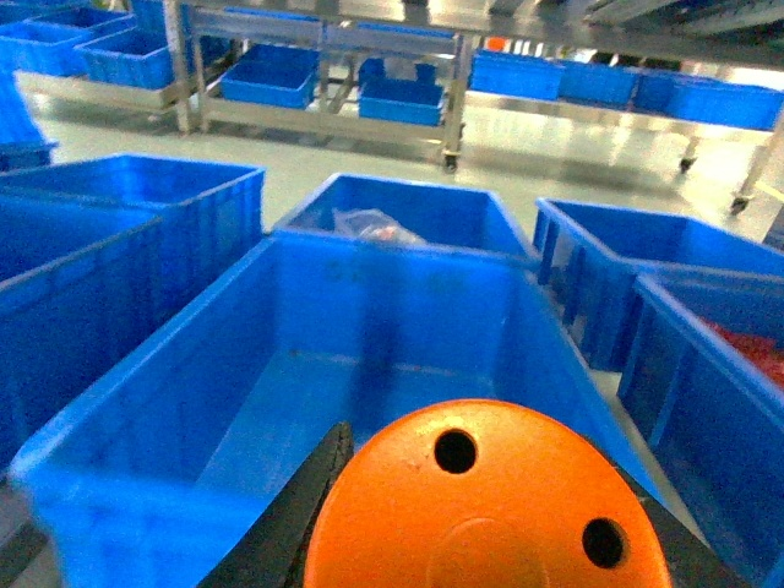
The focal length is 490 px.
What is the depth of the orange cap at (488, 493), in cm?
6.5
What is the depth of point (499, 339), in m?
0.631
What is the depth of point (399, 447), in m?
0.066
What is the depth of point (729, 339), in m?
0.599
